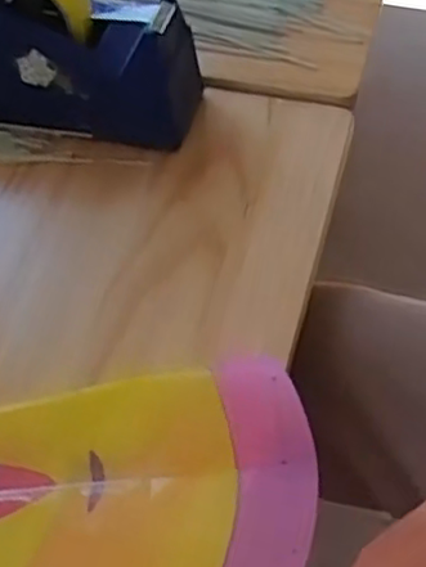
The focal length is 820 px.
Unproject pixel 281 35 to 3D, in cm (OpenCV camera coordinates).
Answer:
(5.5, -20.0, 65.0)

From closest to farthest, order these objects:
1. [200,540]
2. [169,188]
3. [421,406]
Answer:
[200,540] < [421,406] < [169,188]

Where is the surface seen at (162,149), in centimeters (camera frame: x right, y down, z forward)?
(-3.6, -9.8, 59.9)

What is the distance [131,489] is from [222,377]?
0.258 feet

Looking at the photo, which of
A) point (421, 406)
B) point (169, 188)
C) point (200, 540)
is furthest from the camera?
point (169, 188)

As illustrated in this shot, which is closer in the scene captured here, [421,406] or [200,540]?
[200,540]

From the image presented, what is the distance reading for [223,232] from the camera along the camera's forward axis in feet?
1.835

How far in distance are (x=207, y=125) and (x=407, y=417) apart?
26.0 centimetres

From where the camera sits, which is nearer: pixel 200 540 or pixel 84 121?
pixel 200 540

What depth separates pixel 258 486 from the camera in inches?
17.83

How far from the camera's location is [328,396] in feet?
1.773

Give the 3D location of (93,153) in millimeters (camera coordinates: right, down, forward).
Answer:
(-87, -95, 602)

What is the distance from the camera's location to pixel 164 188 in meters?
0.597

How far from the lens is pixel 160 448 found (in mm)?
466

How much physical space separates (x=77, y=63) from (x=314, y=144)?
17.9 cm

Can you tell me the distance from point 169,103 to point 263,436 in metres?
0.250

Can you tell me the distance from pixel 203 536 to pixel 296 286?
0.189 metres

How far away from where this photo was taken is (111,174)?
1.964 feet

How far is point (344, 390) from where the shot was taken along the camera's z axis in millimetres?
540

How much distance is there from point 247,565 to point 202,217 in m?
0.231

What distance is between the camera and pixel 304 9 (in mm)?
662

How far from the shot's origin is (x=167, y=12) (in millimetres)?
550

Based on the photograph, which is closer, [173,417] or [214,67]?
[173,417]
